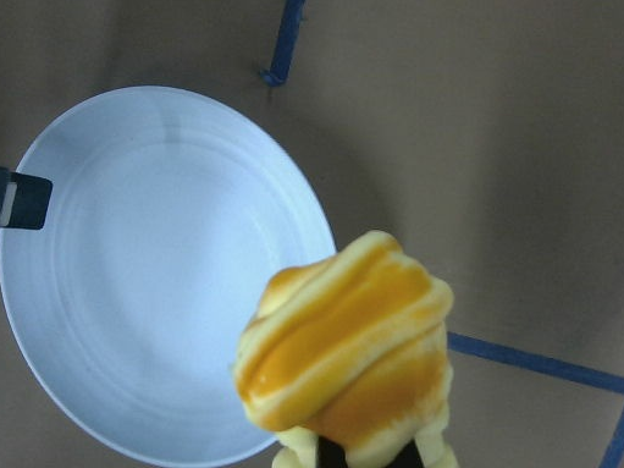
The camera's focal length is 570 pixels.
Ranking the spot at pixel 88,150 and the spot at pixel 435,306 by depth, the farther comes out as the spot at pixel 88,150.
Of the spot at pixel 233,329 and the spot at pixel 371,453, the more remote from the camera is the spot at pixel 233,329.
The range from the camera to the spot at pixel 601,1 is 294mm.
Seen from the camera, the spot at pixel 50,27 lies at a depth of 318mm.
